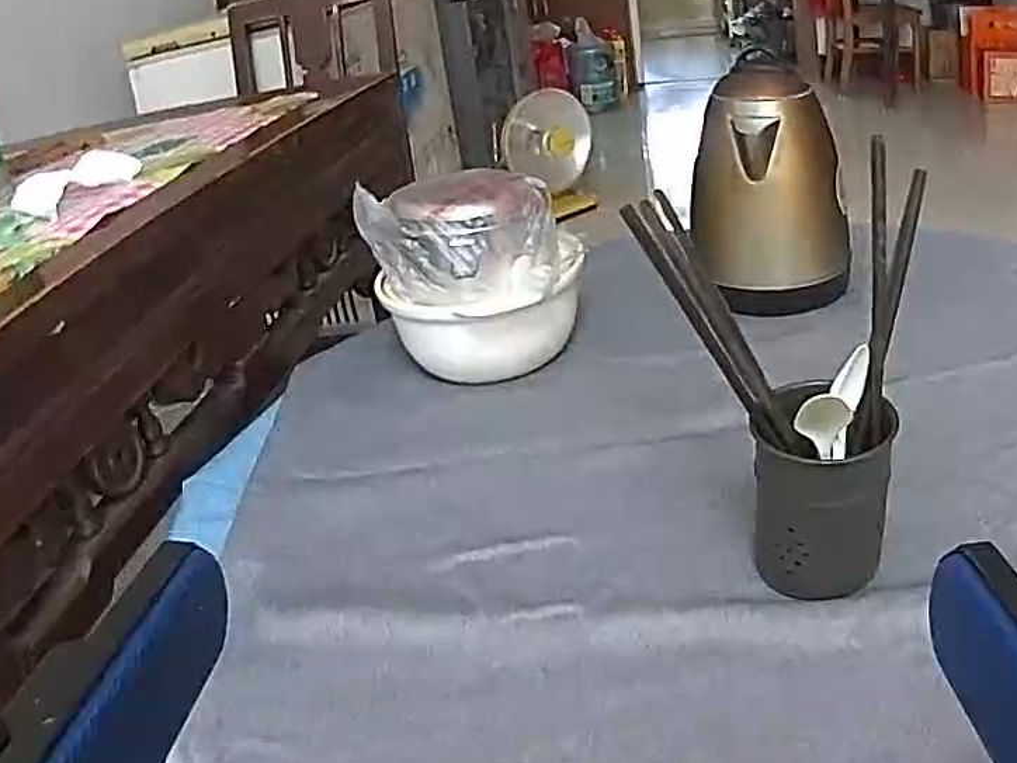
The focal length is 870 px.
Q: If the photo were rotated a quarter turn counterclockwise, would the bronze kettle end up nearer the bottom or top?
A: top
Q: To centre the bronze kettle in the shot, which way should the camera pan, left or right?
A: right
